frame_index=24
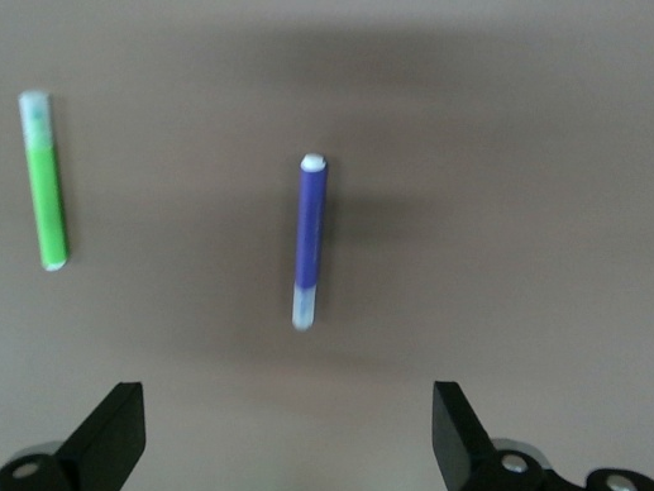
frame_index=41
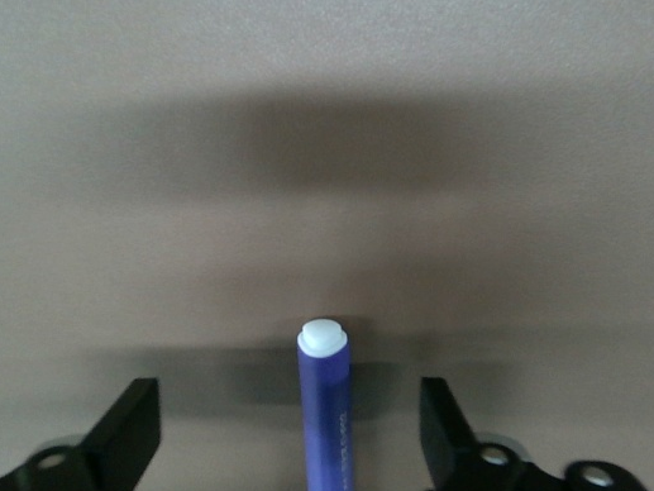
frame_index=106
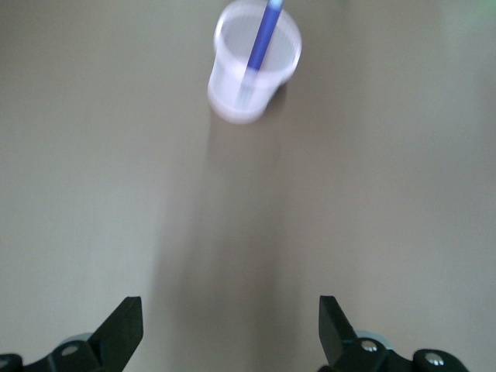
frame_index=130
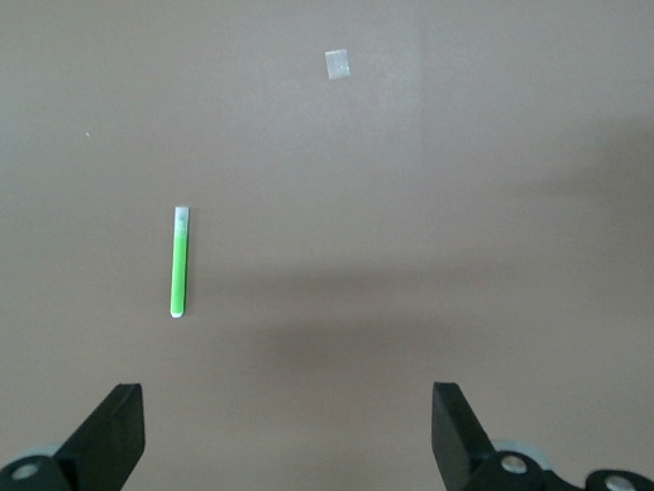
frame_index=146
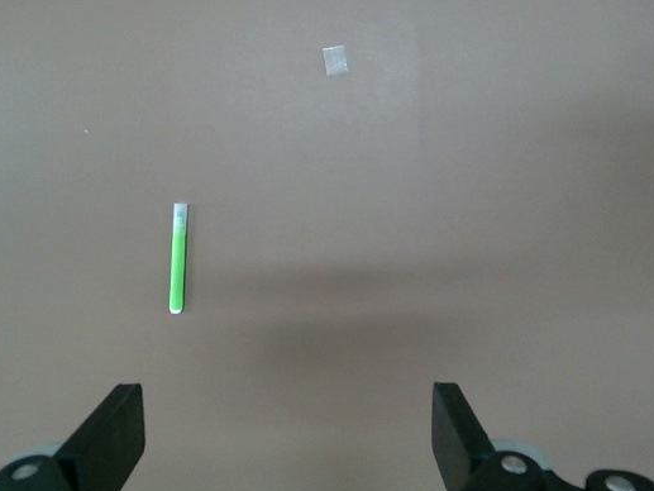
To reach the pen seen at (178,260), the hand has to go left.
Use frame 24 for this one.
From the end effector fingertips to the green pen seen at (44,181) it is ten inches.
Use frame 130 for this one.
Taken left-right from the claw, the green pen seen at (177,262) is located six inches left.
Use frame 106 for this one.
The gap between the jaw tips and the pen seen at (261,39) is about nine inches.
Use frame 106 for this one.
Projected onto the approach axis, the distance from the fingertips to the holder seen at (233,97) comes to seven inches.
